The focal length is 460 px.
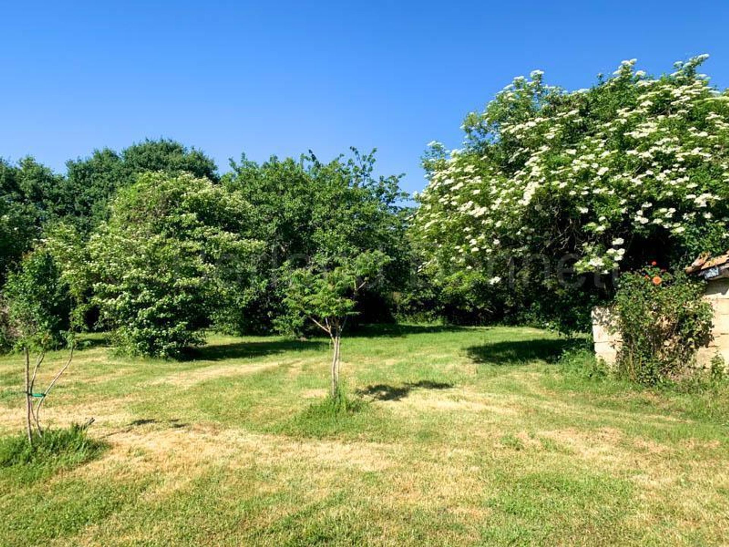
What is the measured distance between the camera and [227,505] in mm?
4066

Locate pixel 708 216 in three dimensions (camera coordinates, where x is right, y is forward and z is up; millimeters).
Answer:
(5894, 7844, 979)

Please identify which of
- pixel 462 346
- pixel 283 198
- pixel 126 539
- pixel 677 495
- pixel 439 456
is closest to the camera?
pixel 126 539

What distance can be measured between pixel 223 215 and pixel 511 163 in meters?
10.6

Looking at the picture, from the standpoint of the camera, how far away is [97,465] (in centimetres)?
496

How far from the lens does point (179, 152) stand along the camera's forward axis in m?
31.5

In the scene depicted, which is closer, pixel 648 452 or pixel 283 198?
pixel 648 452

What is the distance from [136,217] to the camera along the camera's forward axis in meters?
15.7

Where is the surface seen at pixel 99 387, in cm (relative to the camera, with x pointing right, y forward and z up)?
(-533, 923, -230)

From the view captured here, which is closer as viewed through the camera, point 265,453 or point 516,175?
point 265,453

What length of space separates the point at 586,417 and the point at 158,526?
19.3 ft

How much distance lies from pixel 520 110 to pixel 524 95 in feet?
1.50

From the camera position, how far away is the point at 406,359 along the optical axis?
13.1m

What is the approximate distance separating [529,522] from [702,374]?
5877 mm

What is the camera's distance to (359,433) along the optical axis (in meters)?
6.11

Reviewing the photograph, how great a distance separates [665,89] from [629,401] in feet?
21.4

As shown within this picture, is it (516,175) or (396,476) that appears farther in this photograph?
(516,175)

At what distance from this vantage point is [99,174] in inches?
1141

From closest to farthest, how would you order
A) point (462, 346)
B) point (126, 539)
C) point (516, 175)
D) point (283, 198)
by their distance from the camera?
point (126, 539), point (516, 175), point (462, 346), point (283, 198)

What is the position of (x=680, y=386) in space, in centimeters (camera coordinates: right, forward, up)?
(536, 775, -191)

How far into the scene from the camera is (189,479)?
4586mm

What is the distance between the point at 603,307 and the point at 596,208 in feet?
6.94

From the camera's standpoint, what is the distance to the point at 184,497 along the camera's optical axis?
4.21 meters
